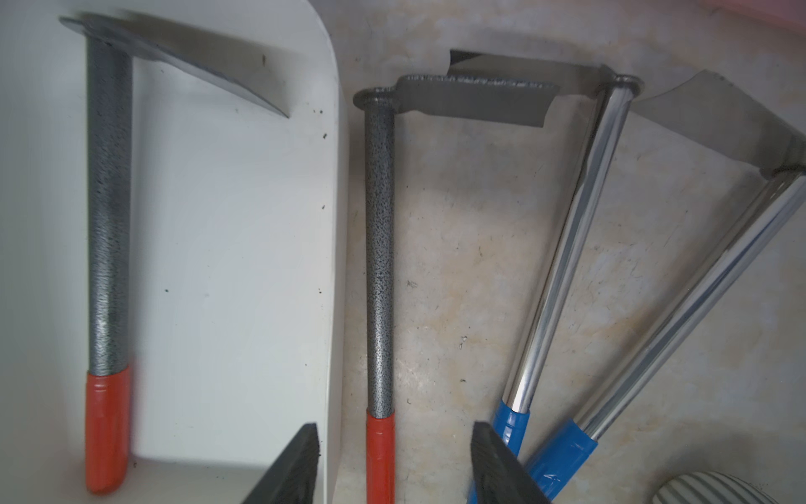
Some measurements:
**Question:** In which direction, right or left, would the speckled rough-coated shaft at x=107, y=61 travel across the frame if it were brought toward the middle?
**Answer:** right

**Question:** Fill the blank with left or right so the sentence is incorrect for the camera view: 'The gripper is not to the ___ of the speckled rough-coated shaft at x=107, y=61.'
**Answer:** right

